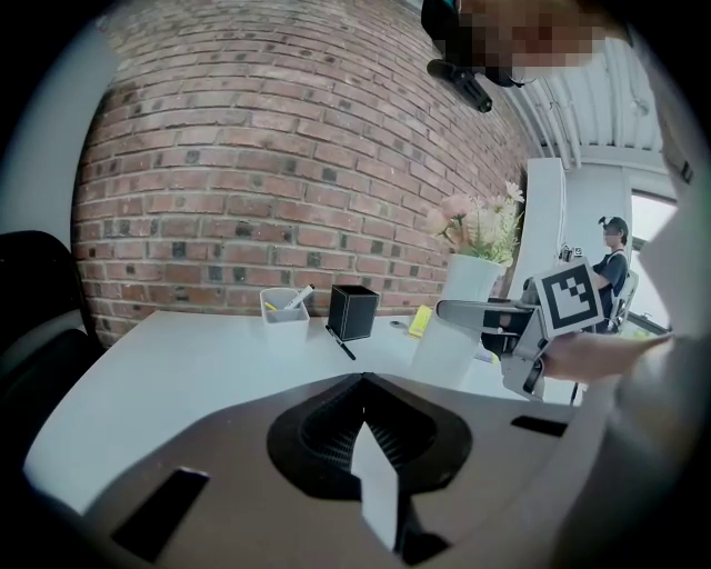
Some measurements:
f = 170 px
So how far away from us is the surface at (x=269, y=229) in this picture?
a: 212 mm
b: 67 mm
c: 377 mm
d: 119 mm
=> c: 377 mm
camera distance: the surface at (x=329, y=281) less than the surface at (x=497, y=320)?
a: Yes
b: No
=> b: No
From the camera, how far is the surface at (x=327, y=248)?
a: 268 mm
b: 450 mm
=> b: 450 mm
